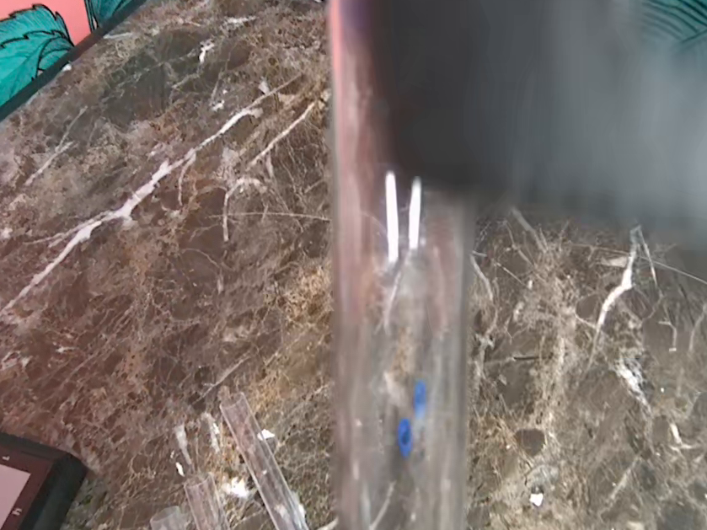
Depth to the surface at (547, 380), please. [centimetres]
It's 35.3 centimetres away.

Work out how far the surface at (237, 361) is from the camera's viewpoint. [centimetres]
Around 36.5 centimetres.

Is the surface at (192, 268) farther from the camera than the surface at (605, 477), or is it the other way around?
The surface at (192, 268) sits farther back.

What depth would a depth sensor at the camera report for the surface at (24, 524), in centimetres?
About 29.3 centimetres.

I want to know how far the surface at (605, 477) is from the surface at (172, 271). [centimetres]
30.2 centimetres

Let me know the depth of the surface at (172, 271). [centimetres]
That's 40.0 centimetres.

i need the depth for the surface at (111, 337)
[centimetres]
Around 37.5 centimetres.

